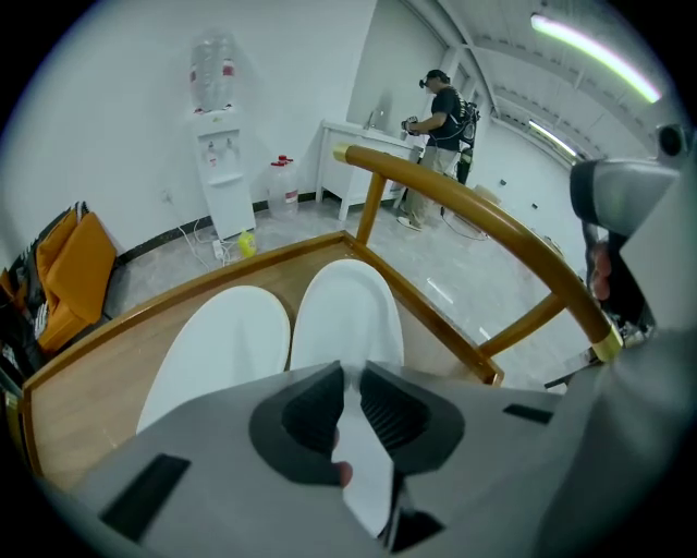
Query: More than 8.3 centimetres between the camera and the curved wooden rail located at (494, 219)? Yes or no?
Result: Yes.
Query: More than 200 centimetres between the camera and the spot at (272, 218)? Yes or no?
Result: No.
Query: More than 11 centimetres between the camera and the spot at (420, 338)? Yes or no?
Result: Yes.
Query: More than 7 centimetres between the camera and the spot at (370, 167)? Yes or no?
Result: Yes.
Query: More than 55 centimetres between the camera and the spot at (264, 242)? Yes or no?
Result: Yes.
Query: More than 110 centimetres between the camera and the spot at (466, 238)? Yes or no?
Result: Yes.
